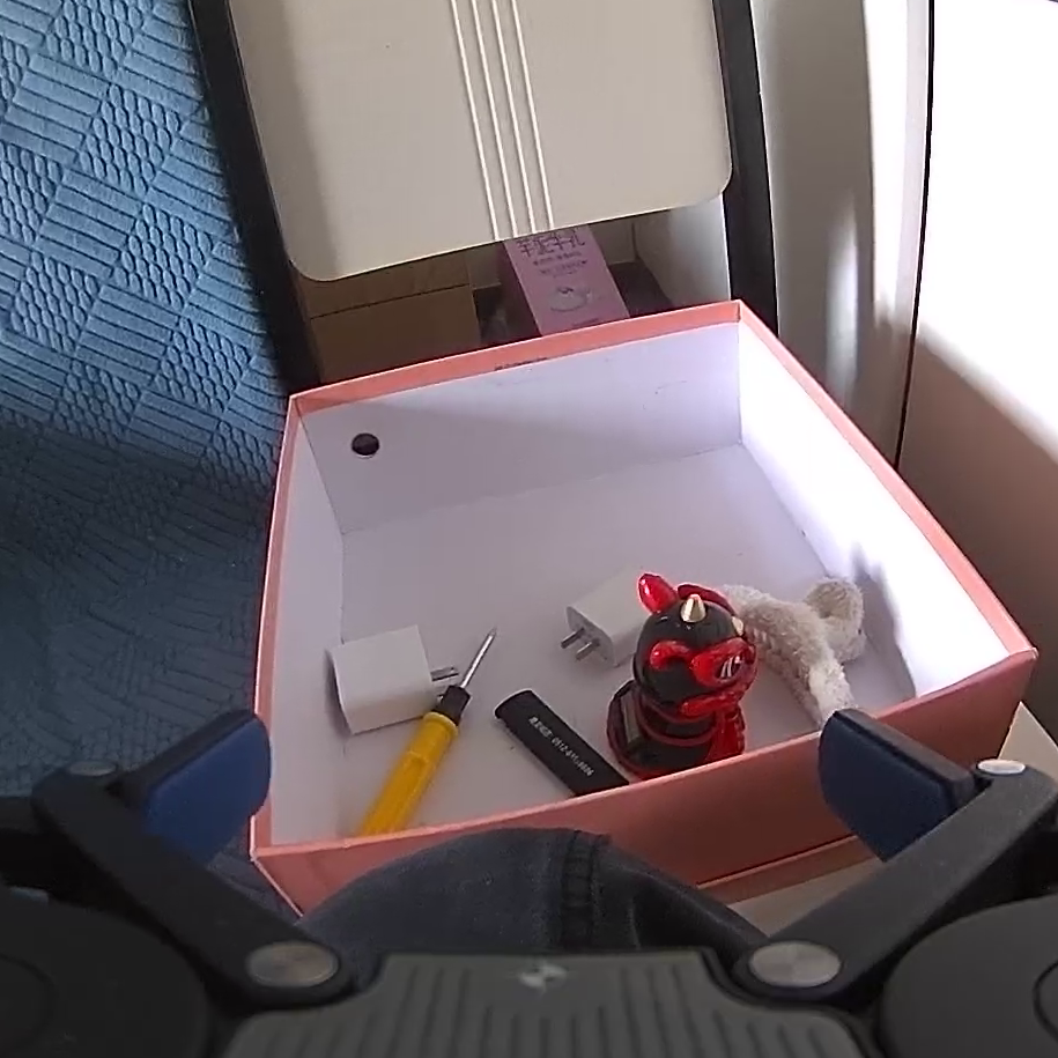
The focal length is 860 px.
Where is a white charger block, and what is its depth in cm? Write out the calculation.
Location: (380, 677)
Opposite edges: (336, 692), (429, 667)
Size in pixels = sqrt((429 - 336)**2 + (692 - 667)**2) = 96 px
Actual size ~ 5.1 cm
Depth = focal length * actual size / size in pixels = 860 * 5.1 / 96 = 45.7 cm
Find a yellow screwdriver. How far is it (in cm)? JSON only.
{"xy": [400, 797], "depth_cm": 40.7}
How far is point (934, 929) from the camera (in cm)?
6.3
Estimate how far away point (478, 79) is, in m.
0.455
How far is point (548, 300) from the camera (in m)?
1.377
